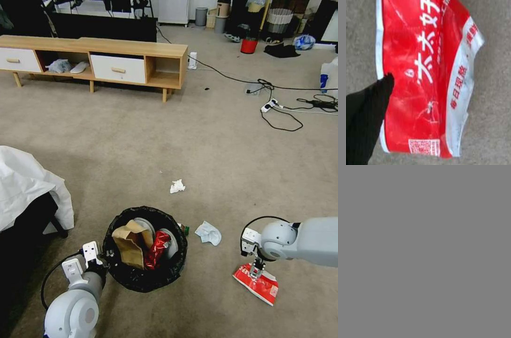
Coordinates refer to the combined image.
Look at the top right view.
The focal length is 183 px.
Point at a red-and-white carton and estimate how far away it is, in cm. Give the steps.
Location: (423, 58)
Edges: (375, 55), (475, 57)
Size in pixels = √((475 - 375)² + (57 - 55)²) = 100 px
Real size ≈ 9.7 cm
Depth = focal length · real size / size in pixels = 183 · 9.7 / 100 = 17.8 cm
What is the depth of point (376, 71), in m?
0.20
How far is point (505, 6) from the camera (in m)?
0.20
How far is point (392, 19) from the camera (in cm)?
17.1
